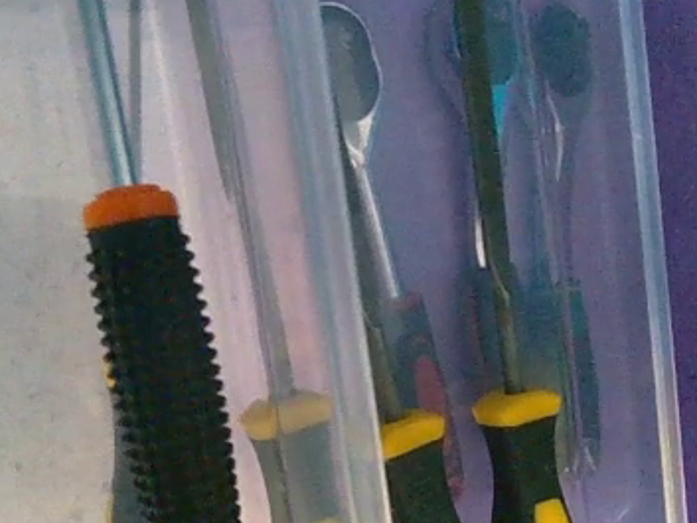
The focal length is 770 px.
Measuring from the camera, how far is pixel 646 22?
0.25 metres

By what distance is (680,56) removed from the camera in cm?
24.4

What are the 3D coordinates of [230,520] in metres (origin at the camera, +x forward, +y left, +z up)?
(0.090, 0.014, -0.031)

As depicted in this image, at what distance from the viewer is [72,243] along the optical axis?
19.6 cm

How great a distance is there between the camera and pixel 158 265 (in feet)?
0.29

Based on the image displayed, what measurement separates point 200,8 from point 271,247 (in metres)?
0.04

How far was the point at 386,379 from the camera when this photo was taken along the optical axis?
14.9 cm

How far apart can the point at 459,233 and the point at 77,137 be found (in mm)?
119

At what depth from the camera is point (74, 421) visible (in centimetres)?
19.4

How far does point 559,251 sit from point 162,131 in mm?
134

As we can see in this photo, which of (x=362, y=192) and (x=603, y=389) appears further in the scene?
(x=603, y=389)

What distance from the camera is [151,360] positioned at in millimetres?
86

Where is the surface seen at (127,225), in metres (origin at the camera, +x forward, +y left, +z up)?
(0.087, 0.025, 0.004)

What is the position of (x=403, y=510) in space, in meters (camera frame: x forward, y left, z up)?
(0.141, -0.010, -0.047)

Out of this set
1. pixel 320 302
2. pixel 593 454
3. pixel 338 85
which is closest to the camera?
pixel 320 302

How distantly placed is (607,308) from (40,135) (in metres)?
0.19

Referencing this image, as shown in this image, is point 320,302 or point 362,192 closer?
point 320,302

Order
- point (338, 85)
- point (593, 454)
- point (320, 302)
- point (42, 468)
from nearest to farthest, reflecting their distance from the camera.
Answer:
point (320, 302) < point (42, 468) < point (338, 85) < point (593, 454)

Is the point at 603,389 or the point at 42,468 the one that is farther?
the point at 603,389

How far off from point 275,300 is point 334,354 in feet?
0.05

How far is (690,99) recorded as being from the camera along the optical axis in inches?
9.53

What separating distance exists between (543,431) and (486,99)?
0.07 meters

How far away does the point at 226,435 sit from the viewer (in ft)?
0.30
